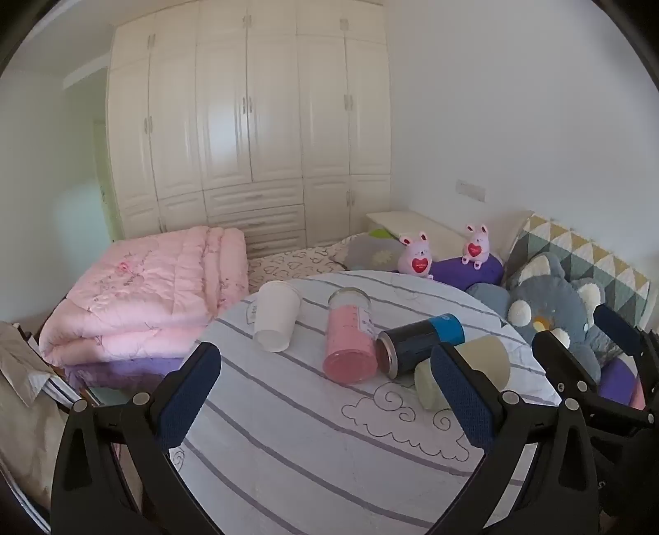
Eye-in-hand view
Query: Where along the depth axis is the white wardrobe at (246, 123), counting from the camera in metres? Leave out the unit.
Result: 1.61
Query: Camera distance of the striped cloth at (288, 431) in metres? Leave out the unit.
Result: 0.24
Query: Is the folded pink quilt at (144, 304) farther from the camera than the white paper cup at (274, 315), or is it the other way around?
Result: folded pink quilt
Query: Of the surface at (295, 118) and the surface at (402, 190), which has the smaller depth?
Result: surface at (295, 118)
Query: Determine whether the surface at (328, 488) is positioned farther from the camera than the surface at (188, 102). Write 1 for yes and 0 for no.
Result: 0
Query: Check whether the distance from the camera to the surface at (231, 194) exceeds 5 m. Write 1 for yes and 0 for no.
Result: 0
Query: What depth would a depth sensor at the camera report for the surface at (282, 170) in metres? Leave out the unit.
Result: 1.86
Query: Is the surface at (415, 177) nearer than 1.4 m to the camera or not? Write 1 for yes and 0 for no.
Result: 0
